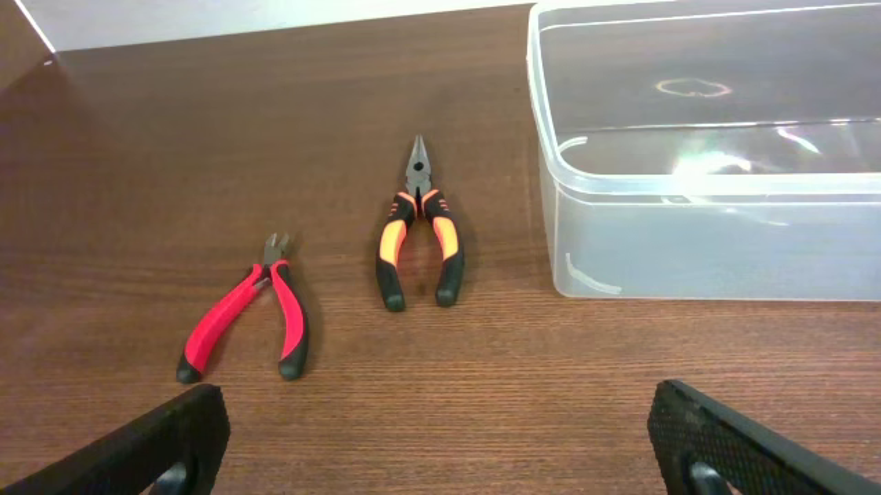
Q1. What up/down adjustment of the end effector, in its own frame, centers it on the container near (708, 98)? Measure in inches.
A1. 1.1 up

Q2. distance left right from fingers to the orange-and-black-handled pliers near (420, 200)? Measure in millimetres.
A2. 15 to the left

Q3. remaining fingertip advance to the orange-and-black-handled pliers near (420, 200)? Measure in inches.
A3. 8.9

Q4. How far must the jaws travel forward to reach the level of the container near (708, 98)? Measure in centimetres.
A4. 26.4

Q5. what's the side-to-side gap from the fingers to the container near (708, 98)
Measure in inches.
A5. 7.6 to the right

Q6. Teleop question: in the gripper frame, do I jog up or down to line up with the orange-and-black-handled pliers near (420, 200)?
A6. down

